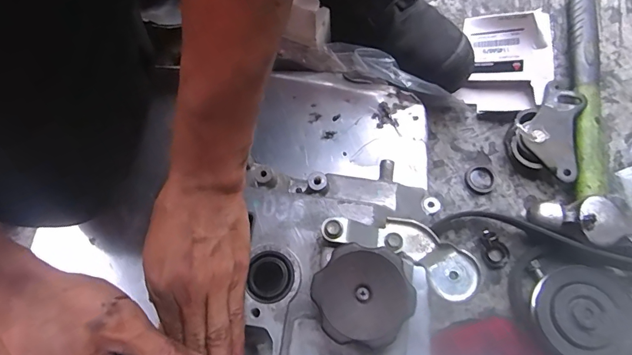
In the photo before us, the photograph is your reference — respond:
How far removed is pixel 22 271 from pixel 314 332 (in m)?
0.19

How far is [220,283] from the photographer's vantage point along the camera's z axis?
1.067 feet

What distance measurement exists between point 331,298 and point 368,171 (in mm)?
200

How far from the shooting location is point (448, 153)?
49.3 centimetres

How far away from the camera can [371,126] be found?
0.46m

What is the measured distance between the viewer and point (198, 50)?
0.28 meters

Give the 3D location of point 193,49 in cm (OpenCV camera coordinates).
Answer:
(-8.3, -8.7, 28.5)

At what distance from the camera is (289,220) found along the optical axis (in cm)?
37.8

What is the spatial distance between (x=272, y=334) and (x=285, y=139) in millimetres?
208

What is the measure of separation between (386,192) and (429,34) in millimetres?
200

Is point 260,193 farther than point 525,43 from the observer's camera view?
No

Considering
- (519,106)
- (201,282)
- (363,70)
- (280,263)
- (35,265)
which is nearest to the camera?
(35,265)

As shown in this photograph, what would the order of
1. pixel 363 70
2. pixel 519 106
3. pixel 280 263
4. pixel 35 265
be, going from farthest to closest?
1. pixel 519 106
2. pixel 363 70
3. pixel 280 263
4. pixel 35 265

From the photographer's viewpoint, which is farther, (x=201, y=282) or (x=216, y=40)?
(x=201, y=282)

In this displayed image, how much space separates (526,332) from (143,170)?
431 millimetres

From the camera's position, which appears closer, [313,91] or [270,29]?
[270,29]

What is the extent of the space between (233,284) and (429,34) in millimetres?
339

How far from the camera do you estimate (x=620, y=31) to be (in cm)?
53.5

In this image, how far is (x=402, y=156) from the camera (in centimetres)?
45.0

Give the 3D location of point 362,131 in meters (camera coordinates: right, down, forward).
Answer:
(0.050, -0.050, 0.461)

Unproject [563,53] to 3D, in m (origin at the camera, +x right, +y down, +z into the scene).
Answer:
(0.308, -0.154, 0.524)

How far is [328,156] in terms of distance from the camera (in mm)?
463

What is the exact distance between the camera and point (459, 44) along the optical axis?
1.525 ft
